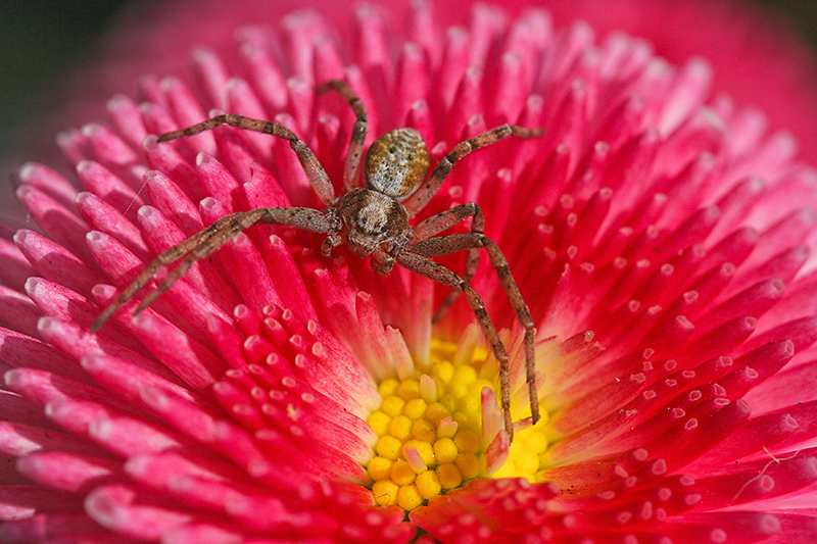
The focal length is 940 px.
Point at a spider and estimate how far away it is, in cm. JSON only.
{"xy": [370, 220], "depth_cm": 4.1}
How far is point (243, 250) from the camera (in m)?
0.035
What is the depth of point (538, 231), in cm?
3.8
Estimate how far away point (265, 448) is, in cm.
3.2
